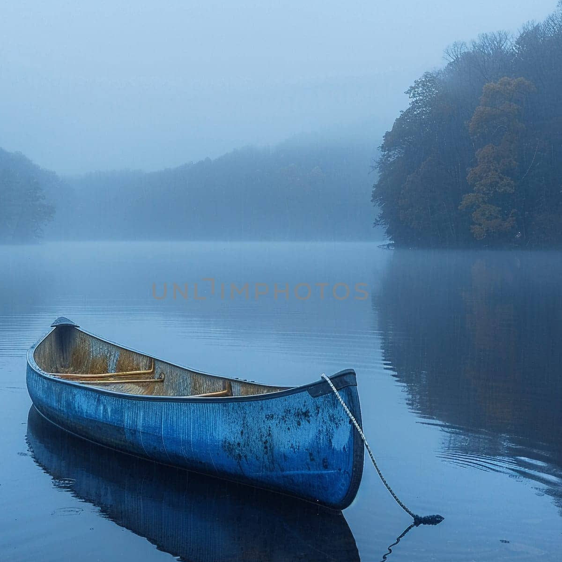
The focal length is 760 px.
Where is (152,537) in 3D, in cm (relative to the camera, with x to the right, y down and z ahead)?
(-127, 254, 748)

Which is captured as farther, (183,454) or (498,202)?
(498,202)

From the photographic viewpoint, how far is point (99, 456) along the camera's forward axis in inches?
401

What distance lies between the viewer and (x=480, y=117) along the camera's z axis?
61.1 meters

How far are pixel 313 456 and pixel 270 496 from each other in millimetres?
1023

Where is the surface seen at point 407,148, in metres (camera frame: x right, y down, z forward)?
(12.00, -12.59, 72.96)

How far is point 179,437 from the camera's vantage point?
8.94 m

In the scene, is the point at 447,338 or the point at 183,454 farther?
the point at 447,338

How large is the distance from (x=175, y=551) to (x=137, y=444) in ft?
8.56

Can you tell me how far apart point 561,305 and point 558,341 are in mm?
8033

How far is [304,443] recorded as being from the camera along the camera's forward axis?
7825mm

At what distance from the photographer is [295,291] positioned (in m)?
34.7

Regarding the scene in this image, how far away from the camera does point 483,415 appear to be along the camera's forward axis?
469 inches

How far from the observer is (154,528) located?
7713 millimetres

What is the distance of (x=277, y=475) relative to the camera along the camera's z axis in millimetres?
8184

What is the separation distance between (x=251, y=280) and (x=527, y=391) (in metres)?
29.2

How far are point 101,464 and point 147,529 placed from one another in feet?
7.71

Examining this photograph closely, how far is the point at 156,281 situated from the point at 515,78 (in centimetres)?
3679

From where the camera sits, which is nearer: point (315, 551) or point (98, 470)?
point (315, 551)

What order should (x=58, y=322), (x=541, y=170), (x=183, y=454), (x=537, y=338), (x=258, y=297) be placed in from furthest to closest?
(x=541, y=170)
(x=258, y=297)
(x=537, y=338)
(x=58, y=322)
(x=183, y=454)

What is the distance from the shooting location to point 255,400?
8.15 meters

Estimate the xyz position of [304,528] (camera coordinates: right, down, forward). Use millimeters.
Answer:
(237, 2485, 7649)

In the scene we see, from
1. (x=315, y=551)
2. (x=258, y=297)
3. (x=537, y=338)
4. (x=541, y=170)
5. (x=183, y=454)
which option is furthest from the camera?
(x=541, y=170)
